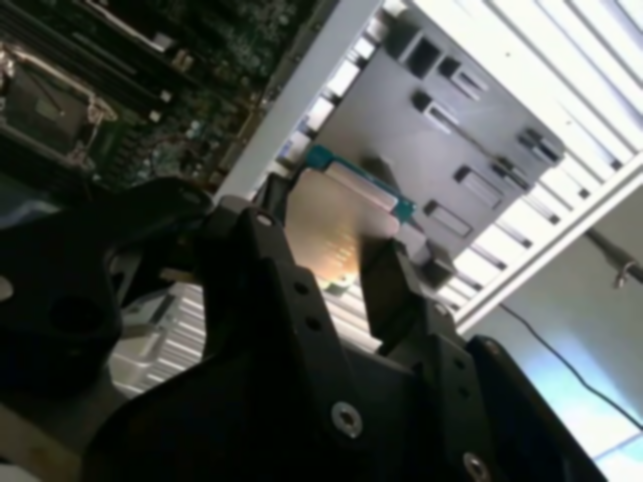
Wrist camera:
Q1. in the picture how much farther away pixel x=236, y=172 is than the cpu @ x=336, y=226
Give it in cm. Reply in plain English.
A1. From the camera, pixel x=236, y=172 is more distant than the cpu @ x=336, y=226 by 8.0 cm.

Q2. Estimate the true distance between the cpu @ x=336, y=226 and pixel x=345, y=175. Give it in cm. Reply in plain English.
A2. The vector from the cpu @ x=336, y=226 to pixel x=345, y=175 has a length of 2.0 cm.

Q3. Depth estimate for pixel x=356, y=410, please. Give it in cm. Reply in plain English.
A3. The scene depth at pixel x=356, y=410 is 6.4 cm.

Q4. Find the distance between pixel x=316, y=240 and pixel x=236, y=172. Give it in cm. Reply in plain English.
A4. Straight-line distance, pixel x=316, y=240 to pixel x=236, y=172: 9.7 cm.

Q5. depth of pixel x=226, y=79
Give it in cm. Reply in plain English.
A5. The range from the camera to pixel x=226, y=79 is 33.7 cm.

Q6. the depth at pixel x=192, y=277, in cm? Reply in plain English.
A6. Measured from the camera, pixel x=192, y=277 is 10.2 cm away.

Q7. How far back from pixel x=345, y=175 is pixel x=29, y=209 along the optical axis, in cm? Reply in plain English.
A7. Relative to pixel x=345, y=175, pixel x=29, y=209 is further back by 24.1 cm.

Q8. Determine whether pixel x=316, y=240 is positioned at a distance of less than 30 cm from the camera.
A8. yes

